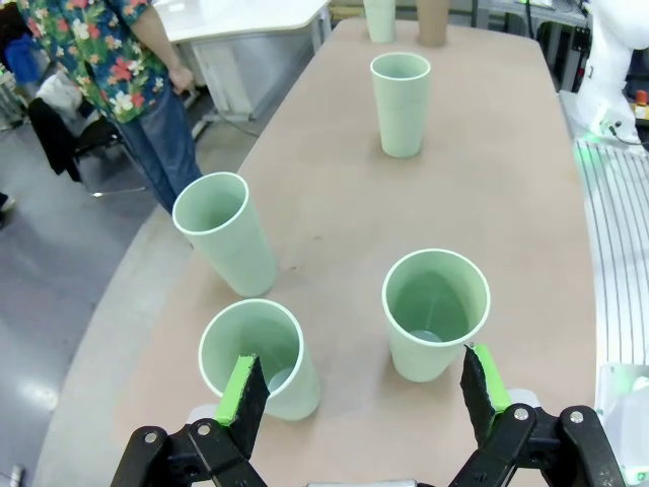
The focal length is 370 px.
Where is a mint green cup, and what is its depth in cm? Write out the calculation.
Position in the image: (215, 213)
Endpoints: (206, 257), (256, 213)
Span in the image = sqrt((256 - 206)**2 + (257 - 213)**2) = 67 px
True span ~ 7.5 cm
Depth = focal length * true span / span in the image = 370 * 7.5 / 67 = 41.4 cm
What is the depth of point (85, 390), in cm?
140.0
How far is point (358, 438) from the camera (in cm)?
37.4
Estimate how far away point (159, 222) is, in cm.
191.7
